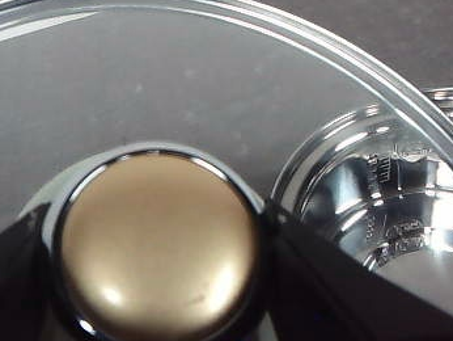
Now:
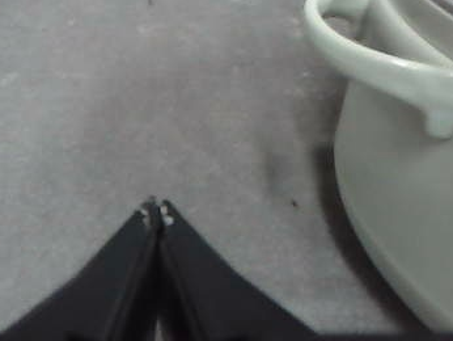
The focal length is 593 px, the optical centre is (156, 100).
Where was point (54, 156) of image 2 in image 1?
out of view
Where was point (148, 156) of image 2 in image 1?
hidden
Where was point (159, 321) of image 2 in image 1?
on the gripper
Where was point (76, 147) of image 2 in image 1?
hidden
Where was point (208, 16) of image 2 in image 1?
hidden
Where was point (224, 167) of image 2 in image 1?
hidden
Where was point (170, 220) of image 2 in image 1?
on the gripper
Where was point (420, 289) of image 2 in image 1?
out of view
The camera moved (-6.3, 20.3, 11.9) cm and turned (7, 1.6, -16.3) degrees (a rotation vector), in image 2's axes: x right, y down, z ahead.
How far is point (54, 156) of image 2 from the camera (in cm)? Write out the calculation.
In image 1: out of view, so can't triangulate
Estimated depth ≈ 33.9 cm
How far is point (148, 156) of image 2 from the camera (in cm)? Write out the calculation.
In image 1: hidden, so can't triangulate
Estimated depth ≈ 34.0 cm
